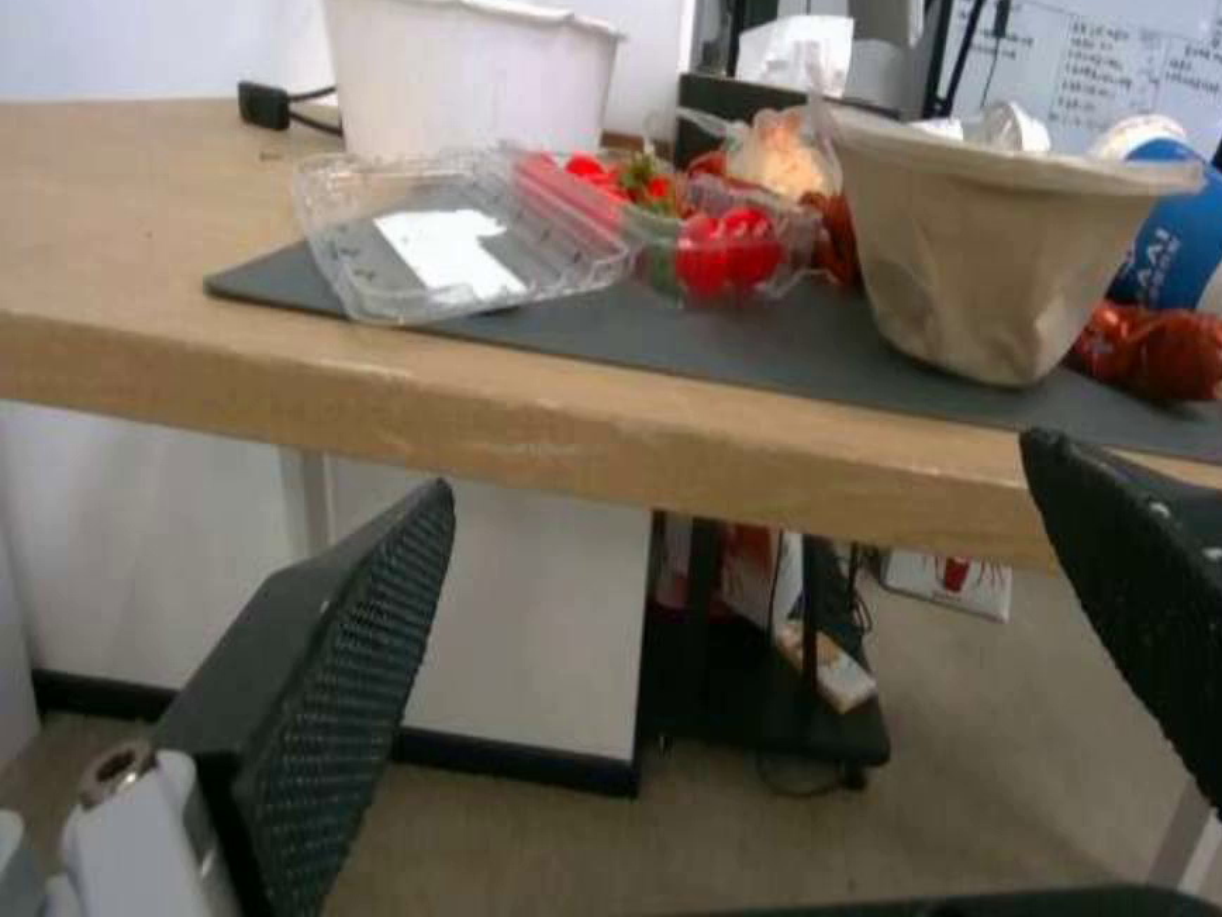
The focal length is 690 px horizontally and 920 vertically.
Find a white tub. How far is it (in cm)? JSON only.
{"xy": [444, 69], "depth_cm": 42.3}
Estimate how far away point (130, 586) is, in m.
0.986
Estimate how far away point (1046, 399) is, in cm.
25.5
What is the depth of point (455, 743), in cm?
103.2
